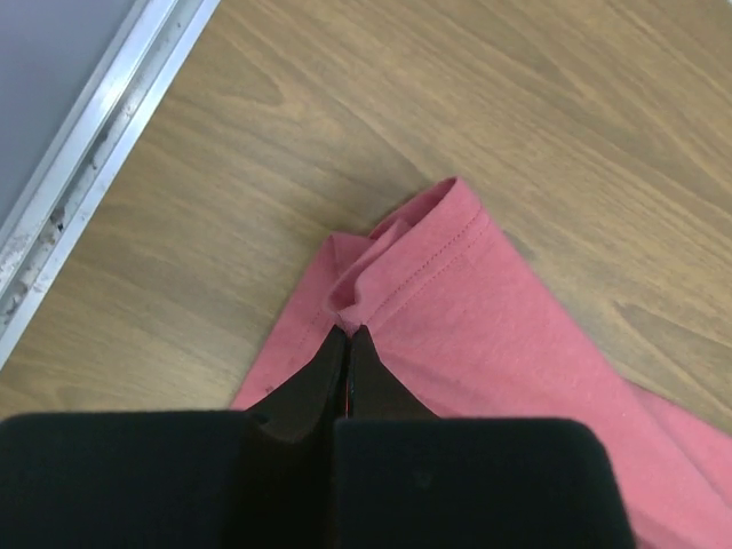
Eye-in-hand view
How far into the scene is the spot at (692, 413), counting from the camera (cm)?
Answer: ~23.9 centimetres
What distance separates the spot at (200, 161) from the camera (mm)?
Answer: ~193 millimetres
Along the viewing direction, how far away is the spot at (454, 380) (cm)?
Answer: ~21.6 centimetres
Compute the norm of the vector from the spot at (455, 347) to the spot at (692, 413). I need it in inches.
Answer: ~5.6 inches
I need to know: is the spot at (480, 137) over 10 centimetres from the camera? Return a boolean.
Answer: True
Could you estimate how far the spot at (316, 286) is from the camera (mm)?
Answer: ~204 millimetres
